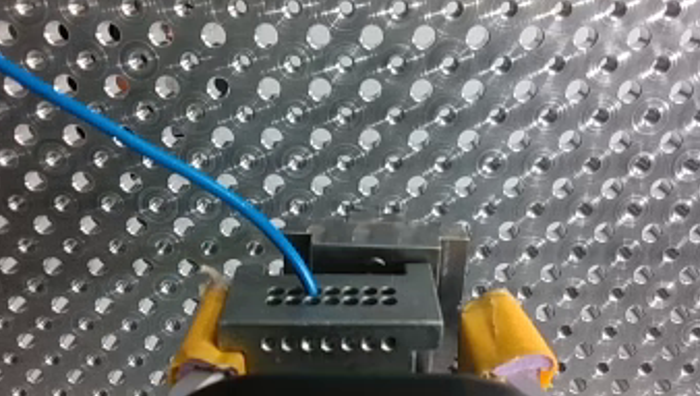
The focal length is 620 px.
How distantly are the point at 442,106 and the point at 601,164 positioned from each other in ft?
0.230

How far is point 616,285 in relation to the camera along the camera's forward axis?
0.901ft

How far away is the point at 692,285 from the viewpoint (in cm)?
27.4

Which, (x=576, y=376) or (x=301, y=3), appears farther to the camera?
(x=576, y=376)

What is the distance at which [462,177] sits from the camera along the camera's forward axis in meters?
0.258

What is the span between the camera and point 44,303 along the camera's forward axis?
28.5 cm

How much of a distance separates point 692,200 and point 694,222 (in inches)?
0.42

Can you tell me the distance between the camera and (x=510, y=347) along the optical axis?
0.118 m

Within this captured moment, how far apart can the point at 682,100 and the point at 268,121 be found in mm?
163

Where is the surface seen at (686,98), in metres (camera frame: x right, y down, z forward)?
(0.131, -0.039, 0.244)

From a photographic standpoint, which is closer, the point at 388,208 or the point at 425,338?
the point at 425,338

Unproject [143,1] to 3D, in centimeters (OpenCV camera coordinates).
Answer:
(-7.7, -7.3, 23.6)

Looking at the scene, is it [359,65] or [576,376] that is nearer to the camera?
[359,65]

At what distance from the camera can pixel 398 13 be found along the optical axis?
23.5cm

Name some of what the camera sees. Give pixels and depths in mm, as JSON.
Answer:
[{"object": "table", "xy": [585, 104], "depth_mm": 246}, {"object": "holder", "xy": [377, 241], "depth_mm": 148}]

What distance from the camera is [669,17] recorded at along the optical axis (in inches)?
9.20

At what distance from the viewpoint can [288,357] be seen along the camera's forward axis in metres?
0.128
